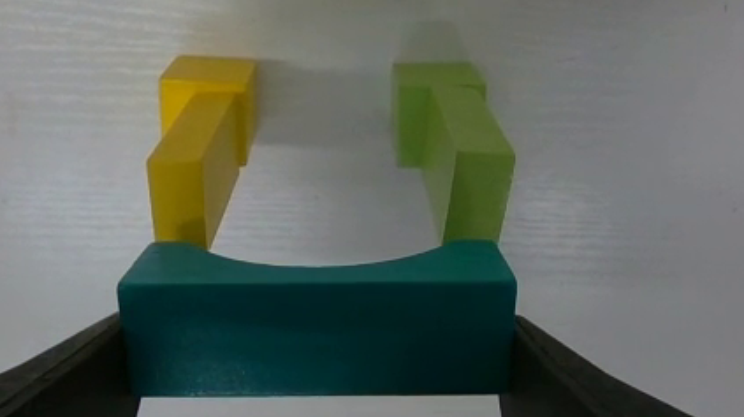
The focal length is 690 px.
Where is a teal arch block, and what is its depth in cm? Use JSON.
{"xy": [423, 324], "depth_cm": 13.1}
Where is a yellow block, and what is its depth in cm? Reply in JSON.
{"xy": [192, 166], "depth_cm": 15.1}
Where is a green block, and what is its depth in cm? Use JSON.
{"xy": [414, 78], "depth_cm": 19.9}
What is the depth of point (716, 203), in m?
0.238
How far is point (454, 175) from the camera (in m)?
0.152
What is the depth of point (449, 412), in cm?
28.2
